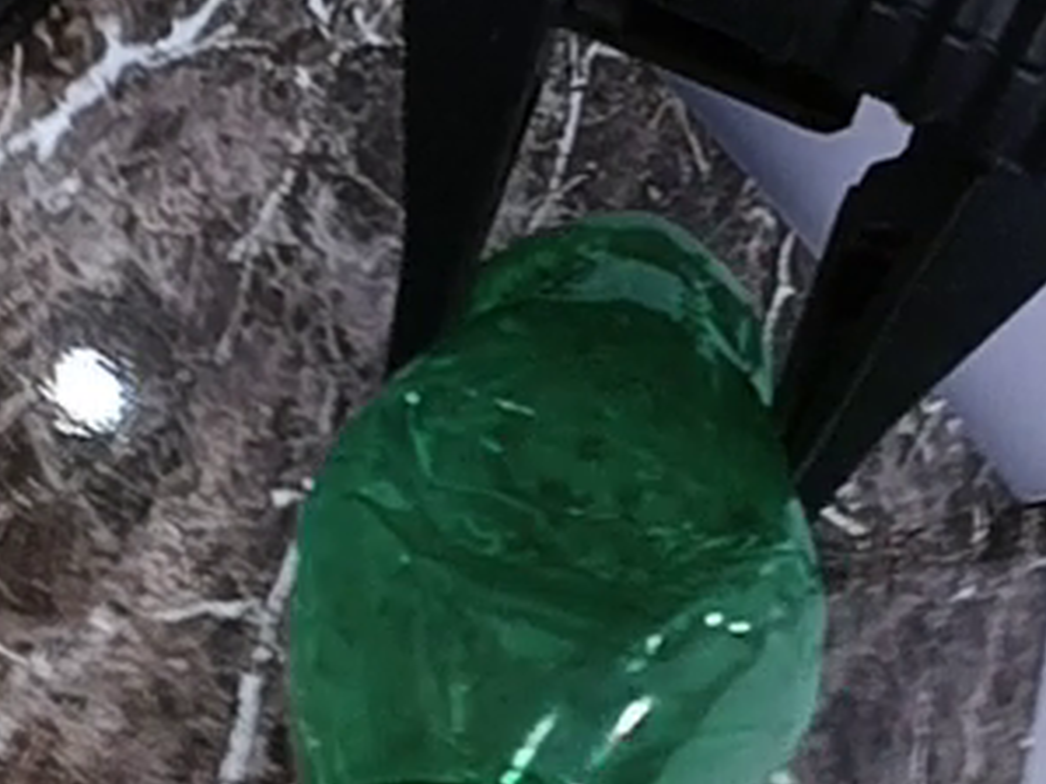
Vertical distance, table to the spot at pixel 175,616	0.0 centimeters
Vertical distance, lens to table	37.4 centimeters
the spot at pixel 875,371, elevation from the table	28.8 centimeters
